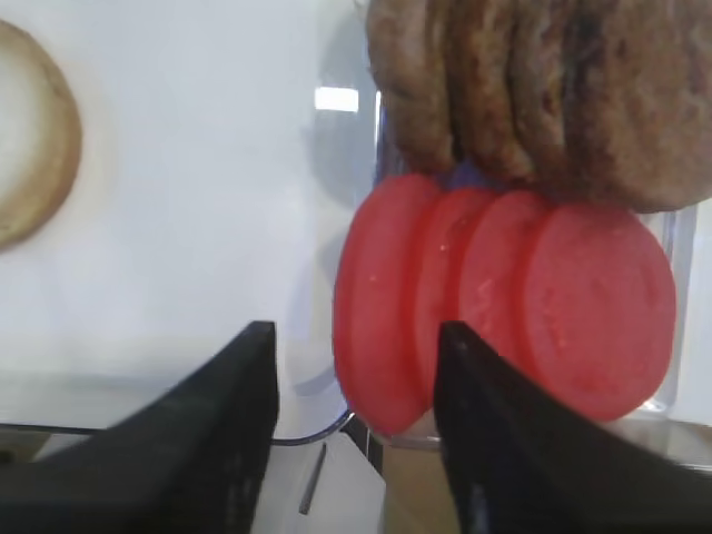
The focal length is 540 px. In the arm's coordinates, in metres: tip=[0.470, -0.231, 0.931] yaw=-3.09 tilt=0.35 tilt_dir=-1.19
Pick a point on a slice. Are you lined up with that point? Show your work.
Slice: at (376, 373)
Going straight down, the gripper lands at: (368, 334)
Offset right in the picture ≈ 0.001 m
Offset up in the picture ≈ -0.012 m
Picture right, in the arm's axes = (cos(yaw), sin(yaw)) = (cos(-3.09), sin(-3.09)) = (-0.999, -0.052)
Picture up, in the arm's axes = (-sin(yaw), cos(yaw)) = (0.052, -0.999)
Move = offset right * picture right + offset up * picture up = 0.001 * (-0.999, -0.052) + (-0.012) * (0.052, -0.999) = (-0.002, 0.012) m
Target = tip + move = (0.470, -0.231) + (-0.002, 0.012) = (0.468, -0.219) m
Length of the move = sqrt((-0.002)^2 + 0.012^2) = 0.012 m
Lined up (within 0.02 m)? 0.012 < 0.02, so yes
